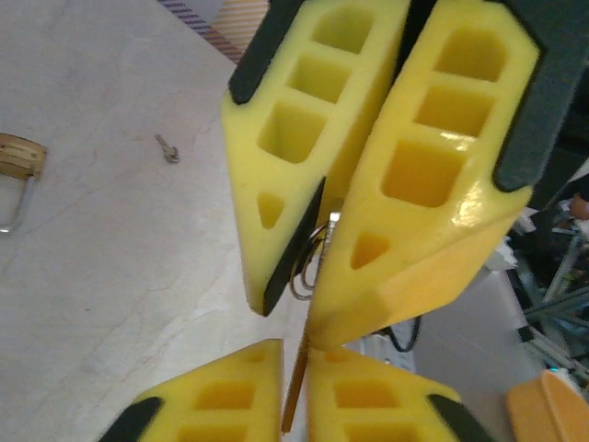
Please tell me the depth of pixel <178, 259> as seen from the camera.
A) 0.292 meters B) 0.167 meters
A) 0.292 meters
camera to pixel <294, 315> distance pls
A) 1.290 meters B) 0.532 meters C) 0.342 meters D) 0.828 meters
C) 0.342 meters
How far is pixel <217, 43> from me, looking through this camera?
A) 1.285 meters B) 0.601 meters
B) 0.601 meters
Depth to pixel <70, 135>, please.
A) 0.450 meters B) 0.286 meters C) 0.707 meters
B) 0.286 meters
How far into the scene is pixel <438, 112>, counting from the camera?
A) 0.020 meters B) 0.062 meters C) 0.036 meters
B) 0.062 meters
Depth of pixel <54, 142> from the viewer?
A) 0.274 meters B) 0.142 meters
A) 0.274 meters
